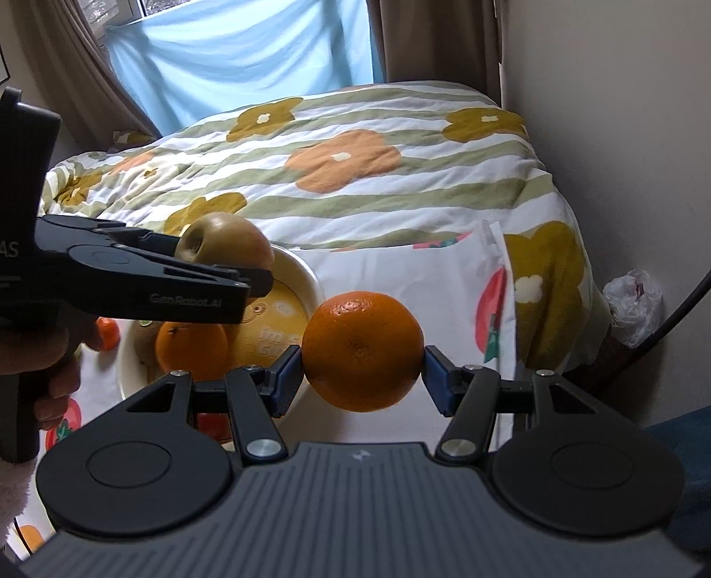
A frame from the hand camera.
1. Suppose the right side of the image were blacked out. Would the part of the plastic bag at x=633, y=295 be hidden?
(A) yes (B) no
(A) yes
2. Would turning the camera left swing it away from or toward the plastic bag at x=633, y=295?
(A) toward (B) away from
(B) away from
